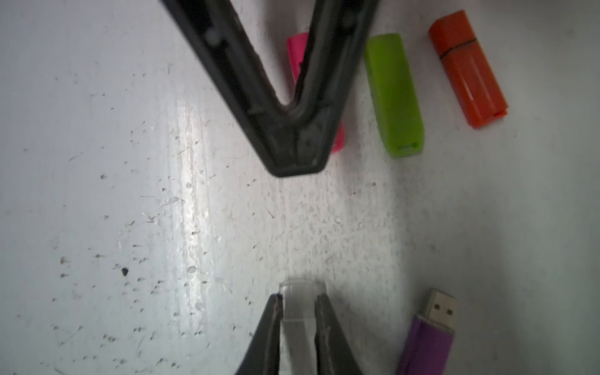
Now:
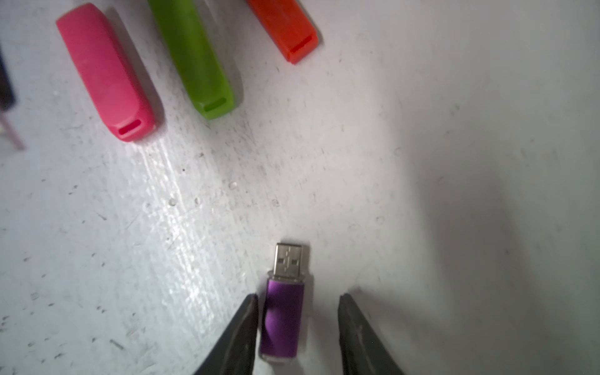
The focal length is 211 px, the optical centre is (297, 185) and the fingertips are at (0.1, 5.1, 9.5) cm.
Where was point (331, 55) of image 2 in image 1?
[508, 129]
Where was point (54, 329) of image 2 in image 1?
[202, 305]
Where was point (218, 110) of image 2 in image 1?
[407, 151]
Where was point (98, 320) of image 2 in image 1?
[243, 310]
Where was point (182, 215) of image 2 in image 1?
[343, 234]
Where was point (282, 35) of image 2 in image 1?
[479, 103]
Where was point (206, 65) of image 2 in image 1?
[409, 110]
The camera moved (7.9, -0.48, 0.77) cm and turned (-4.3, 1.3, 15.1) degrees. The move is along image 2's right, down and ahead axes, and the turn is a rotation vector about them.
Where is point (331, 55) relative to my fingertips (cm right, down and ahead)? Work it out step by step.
In image 1: (508, 129)
Lens distortion: small
Corrected for the turn = (508, 129) rotated by (4.3, -1.3, -15.1) degrees = (481, 60)
Parallax in x = 481 - 331 = 150 px
Pixels from centre = 481 - 297 = 184 px
Depth = (focal length * move right - pixels from centre * move ahead) / parallax = (211 * 7.9 - 184 * 0.77) / 150 = (1666.9 - 141.68) / 150 = 1525.22 / 150 = 10.2 cm
Right of the camera ~ 1.6 cm
Down from the camera ~ -5.9 cm
Offset = (right, down, depth) - fingertips = (1.6, -5.9, 10.2) - (0.1, 5.1, 9.5) = (1.5, -11.0, 0.7) cm
Would the fingertips close on that exact spot? no
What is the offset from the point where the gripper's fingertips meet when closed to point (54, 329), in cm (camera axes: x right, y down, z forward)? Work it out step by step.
In image 1: (202, 305)
Lens distortion: small
Corrected for the turn = (202, 305) rotated by (4.3, -1.3, -15.1) degrees = (232, 306)
Parallax in x = 232 - 54 = 178 px
Pixels from centre = 232 - 297 = -65 px
Depth = (focal length * move right - pixels from centre * move ahead) / parallax = (211 * 7.9 - (-65) * 0.77) / 178 = (1666.9 - (-50.05)) / 178 = 1716.95 / 178 = 9.6 cm
Right of the camera ~ -11.1 cm
Down from the camera ~ 6.2 cm
Offset = (right, down, depth) - fingertips = (-11.1, 6.2, 9.6) - (0.1, 5.1, 9.5) = (-11.2, 1.1, 0.1) cm
Would the fingertips close on that exact spot? no
